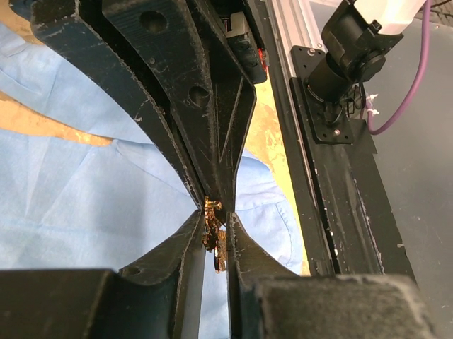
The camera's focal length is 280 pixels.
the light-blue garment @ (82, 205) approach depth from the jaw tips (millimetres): 82
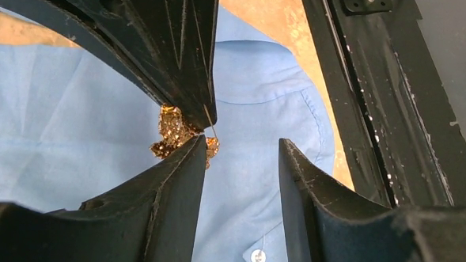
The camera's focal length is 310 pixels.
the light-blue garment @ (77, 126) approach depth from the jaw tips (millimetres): 85
